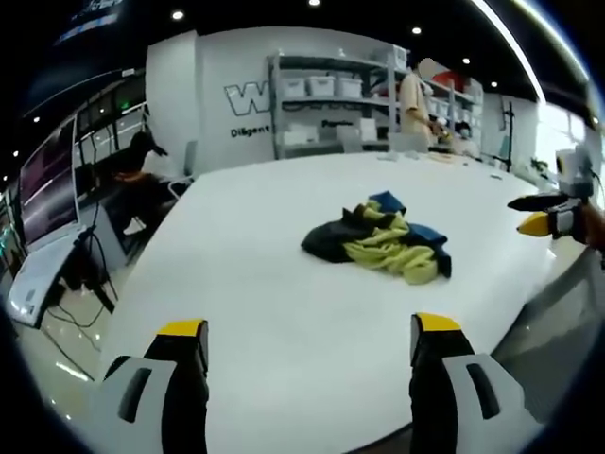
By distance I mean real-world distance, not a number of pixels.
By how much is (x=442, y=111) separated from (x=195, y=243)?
380.7 cm

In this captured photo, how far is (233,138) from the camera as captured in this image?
2.376 meters

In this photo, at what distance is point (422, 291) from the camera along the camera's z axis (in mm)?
249

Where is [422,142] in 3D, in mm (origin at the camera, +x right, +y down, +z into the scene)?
(959, -702, 1365)

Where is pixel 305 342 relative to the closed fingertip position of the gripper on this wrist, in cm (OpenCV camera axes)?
(0.1, 8.2, 7.8)

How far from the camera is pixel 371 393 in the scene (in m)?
0.139

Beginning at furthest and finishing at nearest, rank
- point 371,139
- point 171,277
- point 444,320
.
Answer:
point 371,139
point 171,277
point 444,320

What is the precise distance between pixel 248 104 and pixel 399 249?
2.712m

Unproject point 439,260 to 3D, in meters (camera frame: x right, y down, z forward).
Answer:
(0.209, 0.053, 0.265)

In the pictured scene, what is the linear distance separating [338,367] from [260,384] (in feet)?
0.276

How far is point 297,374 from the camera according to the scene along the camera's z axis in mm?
168

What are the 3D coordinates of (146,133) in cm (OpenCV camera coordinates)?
(-157.5, -91.1, 133.3)

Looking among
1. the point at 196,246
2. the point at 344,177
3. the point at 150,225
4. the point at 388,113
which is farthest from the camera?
the point at 388,113

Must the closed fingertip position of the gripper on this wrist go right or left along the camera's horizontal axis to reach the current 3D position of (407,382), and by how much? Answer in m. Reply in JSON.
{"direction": "right", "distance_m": 0.107}

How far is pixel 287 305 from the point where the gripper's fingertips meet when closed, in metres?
0.141

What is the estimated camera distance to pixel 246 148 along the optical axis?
248.8 centimetres

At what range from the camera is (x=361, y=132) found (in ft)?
7.630

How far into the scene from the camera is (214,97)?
2026mm

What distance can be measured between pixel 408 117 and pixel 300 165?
1153 mm

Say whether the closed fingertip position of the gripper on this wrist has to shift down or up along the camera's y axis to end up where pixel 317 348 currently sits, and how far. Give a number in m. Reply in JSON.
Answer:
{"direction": "down", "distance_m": 0.085}

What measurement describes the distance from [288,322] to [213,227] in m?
0.326

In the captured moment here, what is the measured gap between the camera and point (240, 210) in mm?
525

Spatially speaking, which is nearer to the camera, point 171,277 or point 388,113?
point 171,277

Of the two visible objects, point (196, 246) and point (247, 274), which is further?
point (196, 246)

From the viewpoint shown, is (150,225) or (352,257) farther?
(150,225)

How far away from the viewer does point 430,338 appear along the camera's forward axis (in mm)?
72

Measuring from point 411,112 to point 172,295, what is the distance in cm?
185.7
